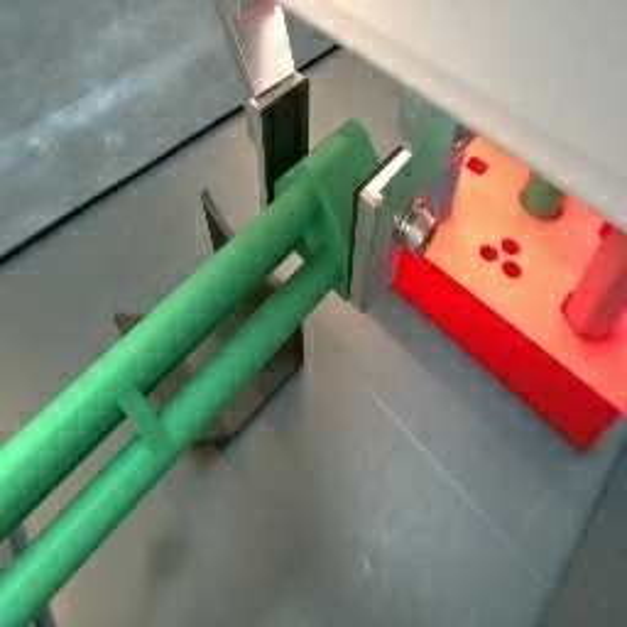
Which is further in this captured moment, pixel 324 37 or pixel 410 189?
pixel 324 37

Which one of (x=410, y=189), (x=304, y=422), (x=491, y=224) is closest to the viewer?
(x=410, y=189)

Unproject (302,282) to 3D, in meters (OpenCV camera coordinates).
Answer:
(-0.001, -0.008, 0.140)

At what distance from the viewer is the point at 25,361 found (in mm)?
342

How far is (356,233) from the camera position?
0.13 m

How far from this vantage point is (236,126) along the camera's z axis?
505 mm

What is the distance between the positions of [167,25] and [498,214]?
42.7 centimetres

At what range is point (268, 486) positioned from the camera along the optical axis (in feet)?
0.93

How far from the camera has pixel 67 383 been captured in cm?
32.9

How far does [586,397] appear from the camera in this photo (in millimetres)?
260

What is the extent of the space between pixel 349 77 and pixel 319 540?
1.564ft

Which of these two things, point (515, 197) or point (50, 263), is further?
point (50, 263)

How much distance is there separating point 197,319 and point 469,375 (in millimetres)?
266

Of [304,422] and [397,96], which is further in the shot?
[397,96]

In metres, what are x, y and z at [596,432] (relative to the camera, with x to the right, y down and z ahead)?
(0.204, 0.063, 0.266)

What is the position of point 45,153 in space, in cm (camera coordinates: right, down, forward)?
(-28.7, -13.2, 41.6)

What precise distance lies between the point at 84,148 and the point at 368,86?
37.1 cm

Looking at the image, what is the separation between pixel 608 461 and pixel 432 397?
128 mm

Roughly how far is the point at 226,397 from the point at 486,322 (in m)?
0.24

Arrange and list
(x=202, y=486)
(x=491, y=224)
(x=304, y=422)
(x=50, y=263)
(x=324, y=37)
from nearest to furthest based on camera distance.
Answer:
(x=202, y=486) → (x=304, y=422) → (x=491, y=224) → (x=50, y=263) → (x=324, y=37)

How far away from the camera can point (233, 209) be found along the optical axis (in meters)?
0.43

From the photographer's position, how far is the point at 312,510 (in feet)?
0.89

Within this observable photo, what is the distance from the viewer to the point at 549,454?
0.931 feet
